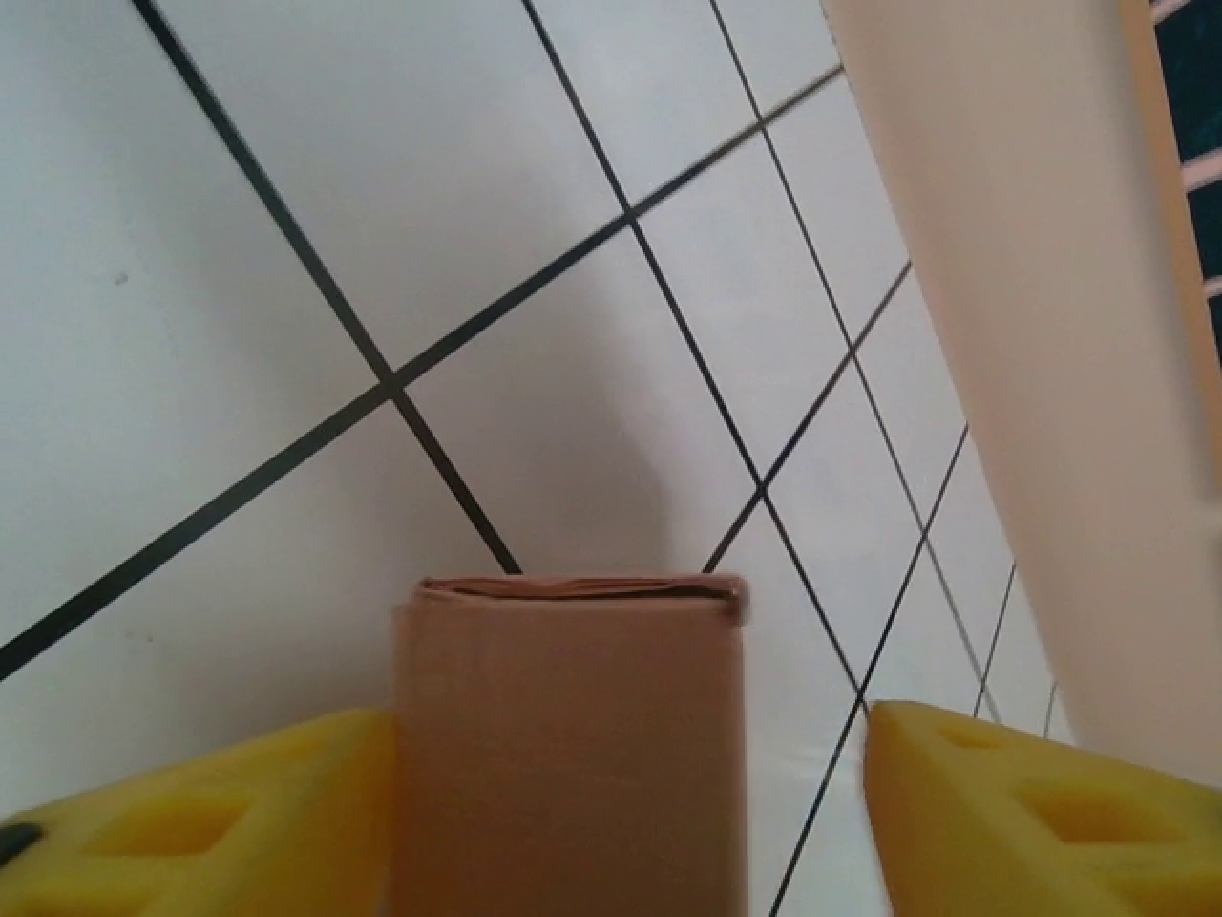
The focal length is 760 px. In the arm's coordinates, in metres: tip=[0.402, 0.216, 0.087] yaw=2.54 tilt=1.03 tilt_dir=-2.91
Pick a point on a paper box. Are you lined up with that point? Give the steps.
Paper box: at (566, 757)
Where the gripper would land if it went straight down: (627, 745)
Offset right in the picture: about -0.011 m
Offset up in the picture: about 0.000 m
Picture right, in the arm's axes = (cos(yaw), sin(yaw)) = (cos(2.54), sin(2.54)) = (-0.824, 0.566)
Picture up, in the arm's axes = (-sin(yaw), cos(yaw)) = (-0.566, -0.824)
Move = offset right * picture right + offset up * picture up = -0.011 * (-0.824, 0.566) + 0.000 * (-0.566, -0.824) = (0.009, -0.006) m
Goal = tip + move = (0.402, 0.216) + (0.009, -0.006) = (0.411, 0.210) m
Distance to move = sqrt(0.009^2 + (-0.006)^2) = 0.011 m
Lined up (within 0.02 m)? 0.011 < 0.02, so yes
